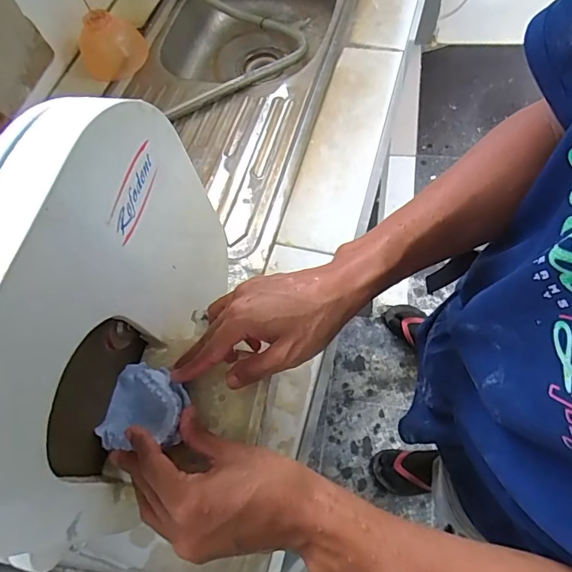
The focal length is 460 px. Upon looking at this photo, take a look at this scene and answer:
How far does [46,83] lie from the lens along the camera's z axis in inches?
31.73

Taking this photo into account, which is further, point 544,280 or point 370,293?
point 370,293

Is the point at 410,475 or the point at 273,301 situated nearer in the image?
the point at 273,301

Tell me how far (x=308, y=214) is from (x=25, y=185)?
1.409ft

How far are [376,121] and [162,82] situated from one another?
1.350 feet

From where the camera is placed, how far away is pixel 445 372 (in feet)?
1.462

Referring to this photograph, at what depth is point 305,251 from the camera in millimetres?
616

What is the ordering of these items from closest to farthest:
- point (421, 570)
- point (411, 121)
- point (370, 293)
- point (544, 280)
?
point (544, 280)
point (421, 570)
point (370, 293)
point (411, 121)

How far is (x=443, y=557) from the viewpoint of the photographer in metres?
0.300

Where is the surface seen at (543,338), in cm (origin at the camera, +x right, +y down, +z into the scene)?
(15.7, 3.1, 27.6)

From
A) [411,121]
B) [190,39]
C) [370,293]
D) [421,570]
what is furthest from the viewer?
[411,121]

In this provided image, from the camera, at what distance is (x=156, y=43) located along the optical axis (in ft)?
2.886

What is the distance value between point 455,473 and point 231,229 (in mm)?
411

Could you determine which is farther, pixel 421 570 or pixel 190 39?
pixel 190 39

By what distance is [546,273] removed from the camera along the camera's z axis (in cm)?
26.1

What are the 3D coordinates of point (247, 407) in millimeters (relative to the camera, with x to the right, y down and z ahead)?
(-30, 99, 392)

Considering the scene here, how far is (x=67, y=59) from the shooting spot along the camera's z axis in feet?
2.765

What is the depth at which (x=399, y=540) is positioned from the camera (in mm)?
305

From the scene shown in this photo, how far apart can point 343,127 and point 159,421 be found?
0.511 meters

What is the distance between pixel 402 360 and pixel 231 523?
3.692 feet

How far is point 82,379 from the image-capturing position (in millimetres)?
354

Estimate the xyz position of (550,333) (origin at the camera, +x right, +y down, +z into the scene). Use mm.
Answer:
(158, 27, 270)

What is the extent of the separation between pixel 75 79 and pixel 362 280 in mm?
777
